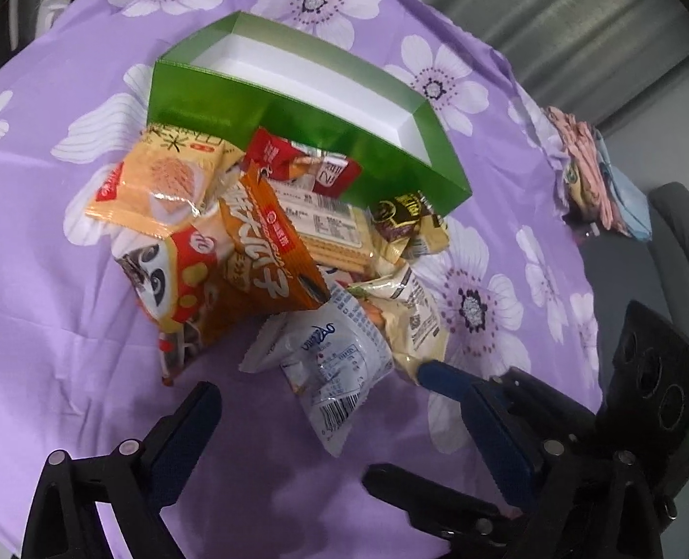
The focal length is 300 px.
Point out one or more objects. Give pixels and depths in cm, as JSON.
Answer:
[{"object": "empty green box", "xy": [295, 117], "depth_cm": 18.0}, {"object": "white snack packet", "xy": [332, 355], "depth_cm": 13.3}]

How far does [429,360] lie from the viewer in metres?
0.179

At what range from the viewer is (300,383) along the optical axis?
0.499 ft

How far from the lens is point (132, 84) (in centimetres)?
17.6

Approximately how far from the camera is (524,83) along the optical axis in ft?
2.781

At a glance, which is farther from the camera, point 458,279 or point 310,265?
point 458,279

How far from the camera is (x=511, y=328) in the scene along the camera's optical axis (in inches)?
12.39

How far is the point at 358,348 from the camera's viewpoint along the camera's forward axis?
0.449 feet

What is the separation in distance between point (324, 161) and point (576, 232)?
876mm

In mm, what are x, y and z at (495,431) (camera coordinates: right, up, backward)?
(48, -47, -77)

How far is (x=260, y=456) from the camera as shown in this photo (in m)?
0.127

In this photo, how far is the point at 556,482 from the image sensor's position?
0.046 m

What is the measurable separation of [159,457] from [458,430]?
0.209 m

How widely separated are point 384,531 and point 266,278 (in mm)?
165

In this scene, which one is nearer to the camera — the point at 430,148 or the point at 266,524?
the point at 266,524

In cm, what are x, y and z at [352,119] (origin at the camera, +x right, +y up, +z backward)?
(1.1, 20.5, -34.3)

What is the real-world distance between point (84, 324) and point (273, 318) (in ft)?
0.336

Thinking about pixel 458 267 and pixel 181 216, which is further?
pixel 458 267
